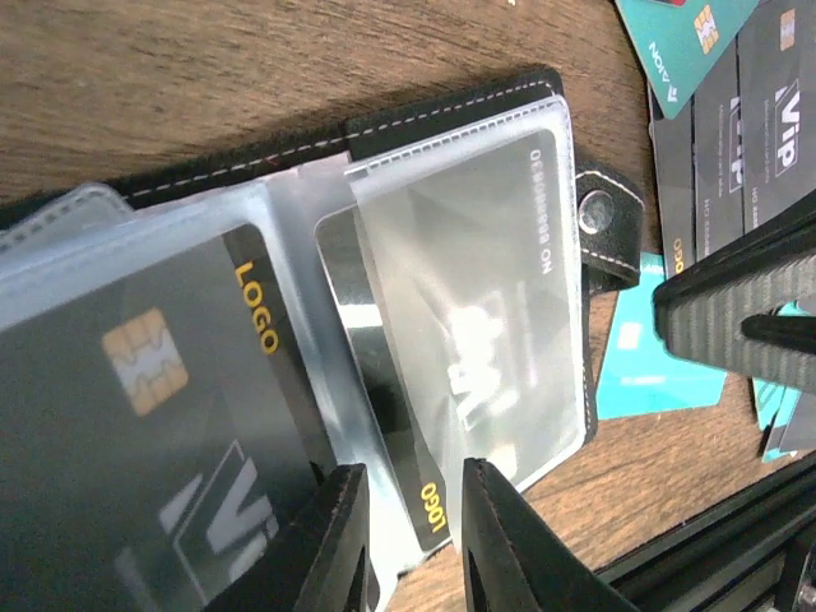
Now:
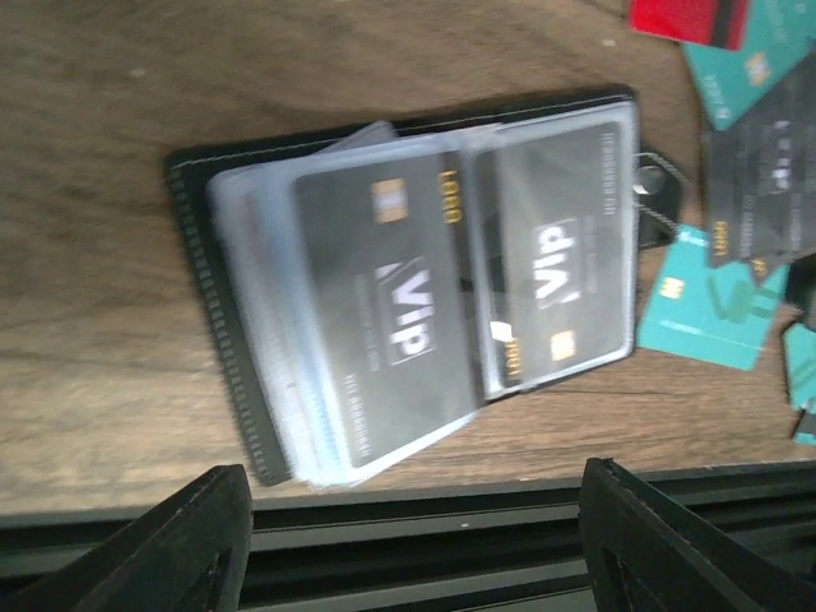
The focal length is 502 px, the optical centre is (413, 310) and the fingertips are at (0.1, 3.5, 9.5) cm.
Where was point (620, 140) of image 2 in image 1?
[550, 160]
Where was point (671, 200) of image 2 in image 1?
[628, 233]
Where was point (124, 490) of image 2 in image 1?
out of view
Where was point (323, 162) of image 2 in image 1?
out of view
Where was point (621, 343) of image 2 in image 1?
[576, 434]
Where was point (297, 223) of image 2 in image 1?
out of view
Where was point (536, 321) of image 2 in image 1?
[460, 451]
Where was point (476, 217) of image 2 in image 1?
[331, 333]
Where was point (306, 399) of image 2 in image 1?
out of view
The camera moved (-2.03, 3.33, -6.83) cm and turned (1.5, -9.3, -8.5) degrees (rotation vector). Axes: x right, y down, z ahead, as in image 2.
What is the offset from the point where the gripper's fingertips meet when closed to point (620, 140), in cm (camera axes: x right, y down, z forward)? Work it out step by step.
In image 1: (550, 160)
Lens distortion: small
With the camera's turn undone = (550, 160) rotated by (-1.5, 9.3, 8.5) degrees = (662, 194)
Disparity in y = 194 - 140 = 54 px
Pixels from centre = 194 - 310 = -116 px
Depth = (focal length * move down - pixels from centre * move ahead) / disparity = (502 * 3.33 - (-116) * (-6.83)) / 54 = (1671.66 - 792.28) / 54 = 879.38 / 54 = 16.3 cm
Right of the camera = (x - centre x) * depth / focal length = (620 - 413) * 16.3 / 502 = 6.7 cm
Down from the camera = (y - centre y) * depth / focal length = (140 - 310) * 16.3 / 502 = -5.5 cm
From the fingertips = (right, down, depth) - fingertips = (6.7, -5.5, 16.3) - (0.1, 3.5, 9.5) = (6.6, -9.0, 6.8) cm
Would closing now pinch that exact spot? no
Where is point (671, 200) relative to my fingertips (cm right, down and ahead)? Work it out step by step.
In image 1: (628, 233)
Lens distortion: small
With the camera's turn undone = (628, 233) rotated by (-1.5, 9.3, 8.5) degrees = (741, 282)
Disparity in y = 282 - 200 = 82 px
Pixels from centre = 282 - 310 = -28 px
Depth = (focal length * move down - pixels from centre * move ahead) / disparity = (502 * 3.33 - (-28) * (-6.83)) / 82 = (1671.66 - 191.24) / 82 = 1480.42 / 82 = 18.1 cm
Right of the camera ≈ 9.5 cm
Down from the camera ≈ -4.0 cm
From the fingertips = (right, down, depth) - fingertips = (9.5, -4.0, 18.1) - (0.1, 3.5, 9.5) = (9.4, -7.5, 8.6) cm
Would closing now pinch that exact spot? no
